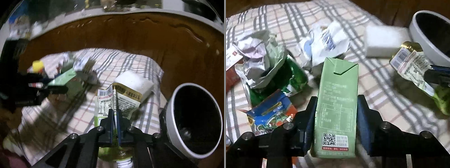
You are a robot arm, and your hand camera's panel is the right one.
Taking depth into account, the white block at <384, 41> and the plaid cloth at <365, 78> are 6.4 cm apart.
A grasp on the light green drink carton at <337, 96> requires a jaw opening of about 3.1 cm.
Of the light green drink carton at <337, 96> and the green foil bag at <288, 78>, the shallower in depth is the light green drink carton.
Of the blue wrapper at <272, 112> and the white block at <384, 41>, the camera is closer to the blue wrapper.
